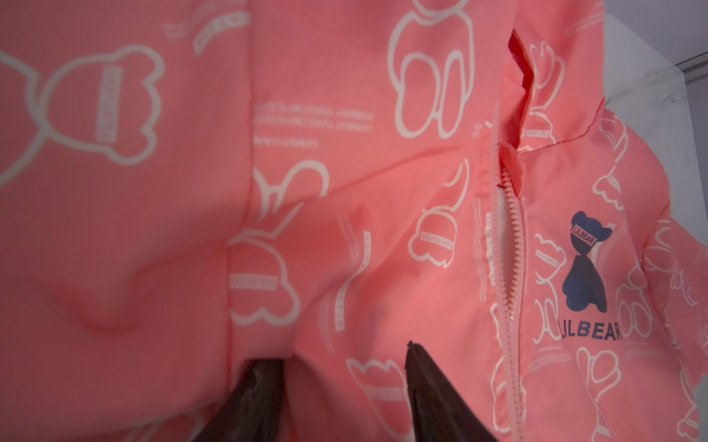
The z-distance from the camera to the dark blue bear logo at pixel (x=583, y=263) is 20.4 cm.
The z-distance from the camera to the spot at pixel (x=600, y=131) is 21.4 cm.
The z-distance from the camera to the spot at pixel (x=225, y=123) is 7.5 cm.
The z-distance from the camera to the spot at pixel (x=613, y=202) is 21.6 cm.
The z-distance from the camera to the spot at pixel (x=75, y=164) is 6.7 cm.
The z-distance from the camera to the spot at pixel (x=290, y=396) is 8.4 cm.
